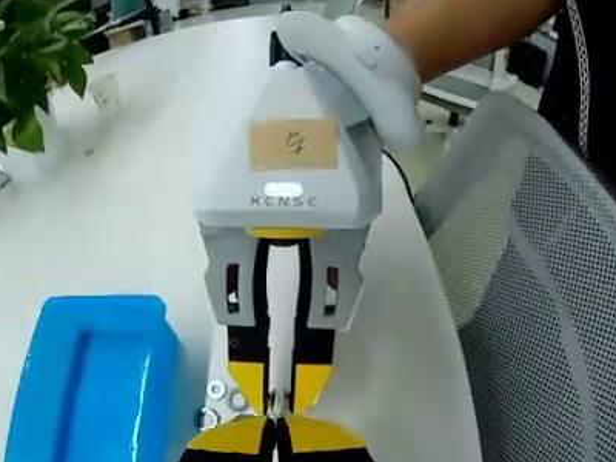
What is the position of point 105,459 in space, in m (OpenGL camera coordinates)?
(-0.150, -0.170, -0.164)

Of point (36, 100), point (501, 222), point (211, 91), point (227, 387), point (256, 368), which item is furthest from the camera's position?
point (211, 91)

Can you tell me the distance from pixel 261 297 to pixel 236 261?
0.028m

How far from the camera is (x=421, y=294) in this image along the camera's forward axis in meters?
0.275

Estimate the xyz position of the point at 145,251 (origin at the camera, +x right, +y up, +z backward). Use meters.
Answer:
(-0.170, -0.019, -0.310)

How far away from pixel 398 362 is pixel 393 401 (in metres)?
0.032

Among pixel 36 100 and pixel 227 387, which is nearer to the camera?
pixel 227 387

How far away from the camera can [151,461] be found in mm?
153

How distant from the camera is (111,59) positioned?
1039 mm

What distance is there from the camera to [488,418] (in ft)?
0.787

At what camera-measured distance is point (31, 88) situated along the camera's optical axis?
33.3cm

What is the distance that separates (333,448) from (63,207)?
475mm

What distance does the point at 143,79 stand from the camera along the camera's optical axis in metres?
0.730

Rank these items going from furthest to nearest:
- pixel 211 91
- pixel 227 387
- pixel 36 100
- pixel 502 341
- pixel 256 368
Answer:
1. pixel 211 91
2. pixel 36 100
3. pixel 502 341
4. pixel 227 387
5. pixel 256 368

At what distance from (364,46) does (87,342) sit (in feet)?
1.010

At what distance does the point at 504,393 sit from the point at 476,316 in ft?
0.304

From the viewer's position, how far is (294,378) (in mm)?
174

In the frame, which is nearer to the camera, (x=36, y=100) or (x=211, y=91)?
(x=36, y=100)

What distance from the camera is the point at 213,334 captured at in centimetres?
24.8

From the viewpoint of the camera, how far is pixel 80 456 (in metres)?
0.161

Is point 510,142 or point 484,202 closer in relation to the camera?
point 510,142

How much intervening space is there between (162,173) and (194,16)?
617.3 centimetres

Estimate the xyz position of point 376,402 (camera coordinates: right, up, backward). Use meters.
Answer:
(0.053, -0.123, -0.211)
